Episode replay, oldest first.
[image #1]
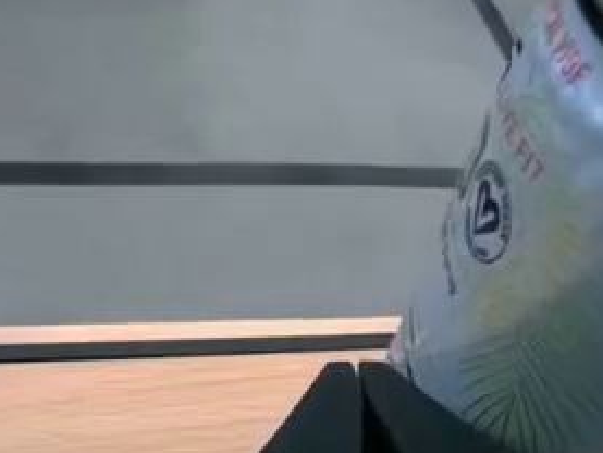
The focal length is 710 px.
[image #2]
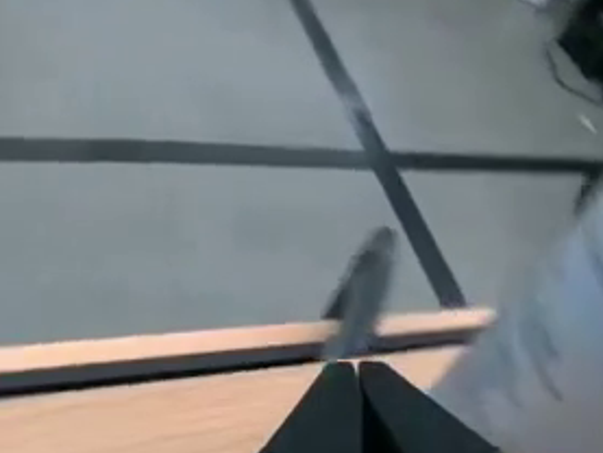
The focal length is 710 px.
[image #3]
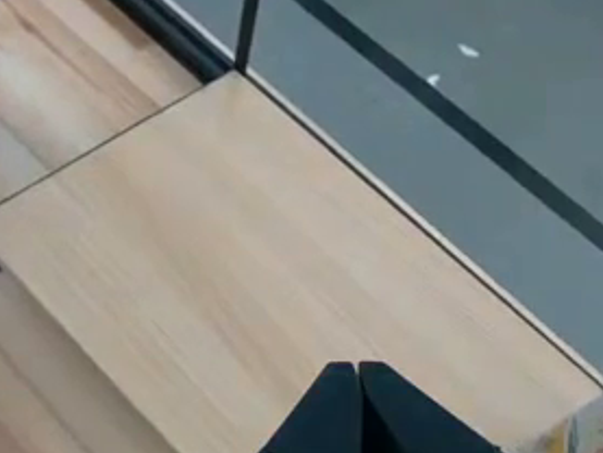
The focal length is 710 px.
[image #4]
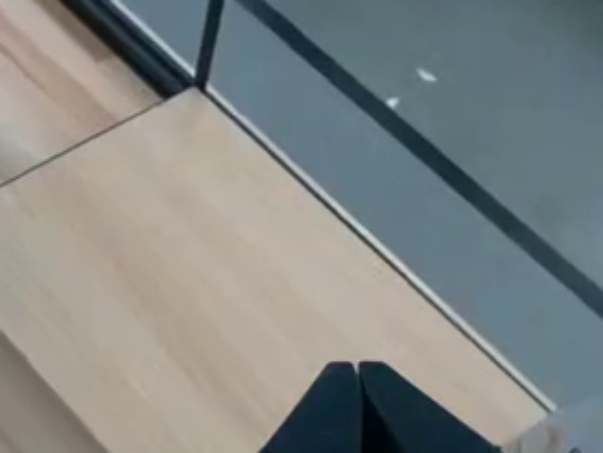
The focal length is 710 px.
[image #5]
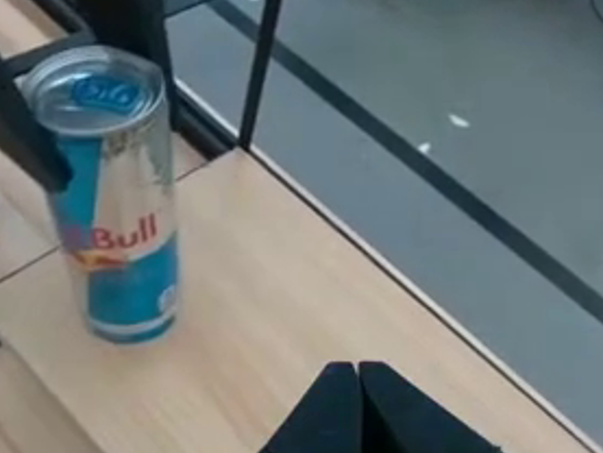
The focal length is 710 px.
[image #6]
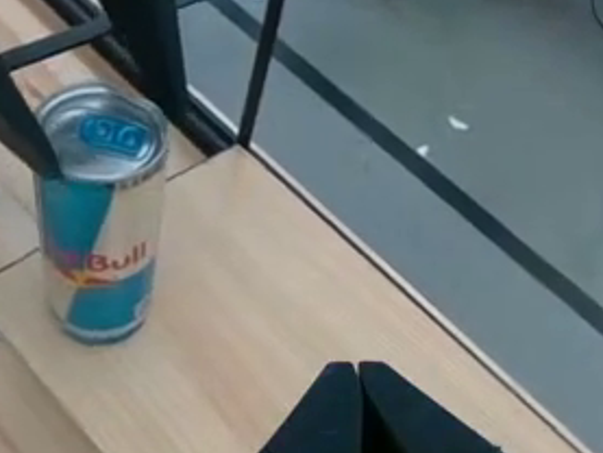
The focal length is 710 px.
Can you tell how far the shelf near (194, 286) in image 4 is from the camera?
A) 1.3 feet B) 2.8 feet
A
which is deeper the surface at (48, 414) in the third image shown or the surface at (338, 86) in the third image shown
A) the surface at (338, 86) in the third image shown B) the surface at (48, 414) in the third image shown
A
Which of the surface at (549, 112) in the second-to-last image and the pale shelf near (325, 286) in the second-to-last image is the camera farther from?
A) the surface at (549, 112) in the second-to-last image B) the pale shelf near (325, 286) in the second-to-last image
A
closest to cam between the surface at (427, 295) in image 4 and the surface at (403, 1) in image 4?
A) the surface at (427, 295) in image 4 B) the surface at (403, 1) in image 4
A
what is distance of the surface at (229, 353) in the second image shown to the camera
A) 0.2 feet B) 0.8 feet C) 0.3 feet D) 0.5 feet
B
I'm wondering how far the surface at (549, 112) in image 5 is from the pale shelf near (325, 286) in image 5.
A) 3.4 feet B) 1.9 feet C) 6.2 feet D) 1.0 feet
C
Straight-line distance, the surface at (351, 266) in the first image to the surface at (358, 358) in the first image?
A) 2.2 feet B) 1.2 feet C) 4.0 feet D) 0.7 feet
C
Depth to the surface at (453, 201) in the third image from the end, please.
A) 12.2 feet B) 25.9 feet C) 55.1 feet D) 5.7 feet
D
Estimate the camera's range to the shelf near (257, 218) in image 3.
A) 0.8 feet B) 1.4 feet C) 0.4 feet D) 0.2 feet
B
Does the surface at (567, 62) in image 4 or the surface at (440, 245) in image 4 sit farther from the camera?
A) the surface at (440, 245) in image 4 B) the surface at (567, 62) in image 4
B
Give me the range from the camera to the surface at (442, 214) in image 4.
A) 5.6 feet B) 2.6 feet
A
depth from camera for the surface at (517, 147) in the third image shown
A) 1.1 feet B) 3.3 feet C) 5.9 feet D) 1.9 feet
C
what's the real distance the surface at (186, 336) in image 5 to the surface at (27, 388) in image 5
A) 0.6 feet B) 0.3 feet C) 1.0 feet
B
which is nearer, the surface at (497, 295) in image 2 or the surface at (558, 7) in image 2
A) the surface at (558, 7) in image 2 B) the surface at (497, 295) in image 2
B
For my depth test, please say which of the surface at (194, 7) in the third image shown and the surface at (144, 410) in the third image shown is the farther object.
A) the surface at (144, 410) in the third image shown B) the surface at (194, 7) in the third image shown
B
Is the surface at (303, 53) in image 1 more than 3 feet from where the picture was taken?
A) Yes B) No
A
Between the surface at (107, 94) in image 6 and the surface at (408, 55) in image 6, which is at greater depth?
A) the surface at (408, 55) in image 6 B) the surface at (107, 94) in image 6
A
